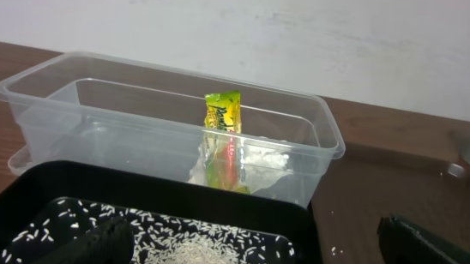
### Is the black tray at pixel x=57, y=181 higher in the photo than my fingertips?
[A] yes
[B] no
A

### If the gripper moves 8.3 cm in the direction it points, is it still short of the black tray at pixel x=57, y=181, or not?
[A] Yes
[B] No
A

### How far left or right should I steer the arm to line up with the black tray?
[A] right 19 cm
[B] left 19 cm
B

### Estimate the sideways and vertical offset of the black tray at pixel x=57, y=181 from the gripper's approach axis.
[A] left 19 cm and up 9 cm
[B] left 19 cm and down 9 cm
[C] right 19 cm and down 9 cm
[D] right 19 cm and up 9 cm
B

